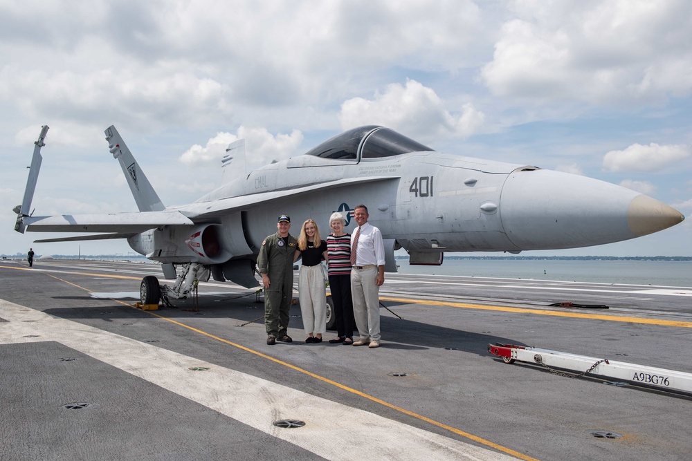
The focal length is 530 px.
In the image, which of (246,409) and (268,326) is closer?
(246,409)

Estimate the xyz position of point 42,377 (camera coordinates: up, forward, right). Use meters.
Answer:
(-1.46, 5.21, -3.00)

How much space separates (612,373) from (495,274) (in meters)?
65.9

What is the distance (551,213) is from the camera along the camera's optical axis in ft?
19.7

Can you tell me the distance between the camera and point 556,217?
598cm

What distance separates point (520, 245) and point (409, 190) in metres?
1.82

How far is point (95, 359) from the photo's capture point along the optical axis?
6.11m

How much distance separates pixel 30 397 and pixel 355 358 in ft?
11.1

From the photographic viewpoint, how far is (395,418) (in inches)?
157

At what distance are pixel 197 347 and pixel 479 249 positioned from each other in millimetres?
4000

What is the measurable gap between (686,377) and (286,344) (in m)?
4.74

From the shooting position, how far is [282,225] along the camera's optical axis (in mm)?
7789

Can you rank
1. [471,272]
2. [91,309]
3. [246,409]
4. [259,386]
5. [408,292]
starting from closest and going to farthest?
[246,409] < [259,386] < [91,309] < [408,292] < [471,272]

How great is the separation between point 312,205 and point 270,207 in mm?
1485

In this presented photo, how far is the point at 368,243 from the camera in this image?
7316 millimetres

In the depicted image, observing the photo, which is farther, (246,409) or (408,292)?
(408,292)

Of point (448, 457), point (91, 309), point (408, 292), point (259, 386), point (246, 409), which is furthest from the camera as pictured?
point (408, 292)

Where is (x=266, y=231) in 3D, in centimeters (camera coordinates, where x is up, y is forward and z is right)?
(-1, 1038, -157)

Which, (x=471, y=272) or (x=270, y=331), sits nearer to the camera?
(x=270, y=331)

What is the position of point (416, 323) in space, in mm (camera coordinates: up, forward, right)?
(-1751, 9891, 1329)

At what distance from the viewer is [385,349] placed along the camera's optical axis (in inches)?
278

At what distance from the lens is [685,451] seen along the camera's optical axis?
3.35m

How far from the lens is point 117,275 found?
32062 millimetres
